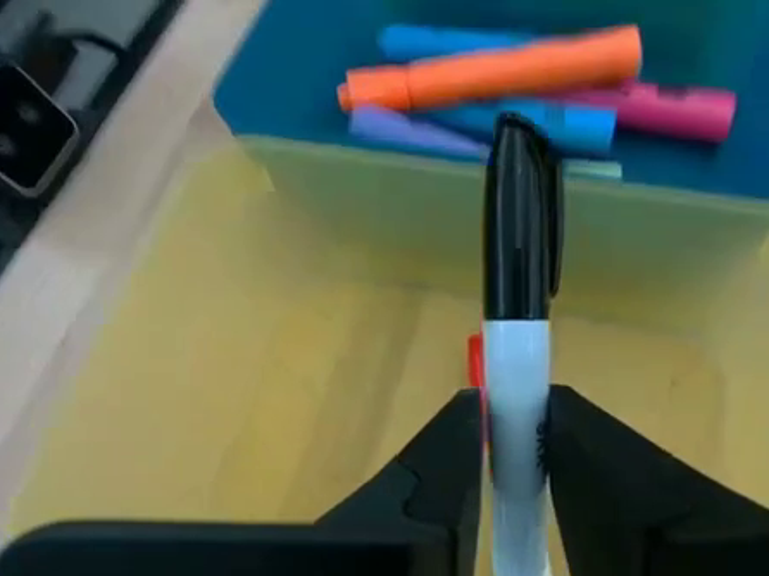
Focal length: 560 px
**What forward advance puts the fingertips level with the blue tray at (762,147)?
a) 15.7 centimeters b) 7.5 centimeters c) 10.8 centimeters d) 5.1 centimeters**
c

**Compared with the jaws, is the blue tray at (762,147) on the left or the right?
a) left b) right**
b

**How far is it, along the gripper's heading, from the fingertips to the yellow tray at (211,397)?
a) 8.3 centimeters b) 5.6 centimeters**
a

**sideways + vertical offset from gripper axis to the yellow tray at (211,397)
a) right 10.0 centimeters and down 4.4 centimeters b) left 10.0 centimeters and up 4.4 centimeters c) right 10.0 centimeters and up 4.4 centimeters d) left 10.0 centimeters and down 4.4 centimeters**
d

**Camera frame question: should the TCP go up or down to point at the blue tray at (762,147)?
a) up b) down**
a

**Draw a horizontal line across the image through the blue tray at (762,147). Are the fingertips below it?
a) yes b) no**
a

